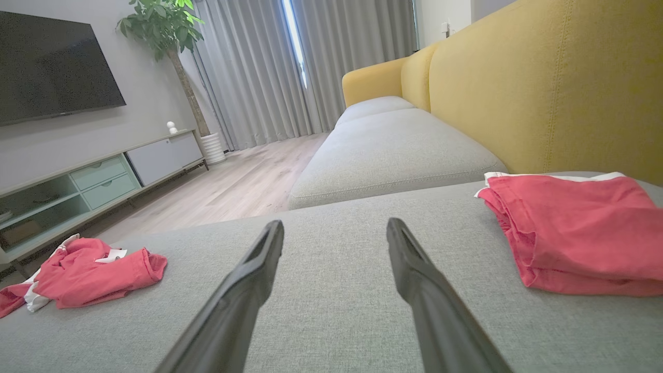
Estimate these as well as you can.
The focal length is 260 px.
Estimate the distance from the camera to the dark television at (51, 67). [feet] The range from the camera to the dark television at (51, 67) is 6.0 feet.
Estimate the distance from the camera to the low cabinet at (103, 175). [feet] The range from the camera to the low cabinet at (103, 175) is 6.2 feet.
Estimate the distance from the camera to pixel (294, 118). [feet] The range from the camera to pixel (294, 118) is 12.2 feet.
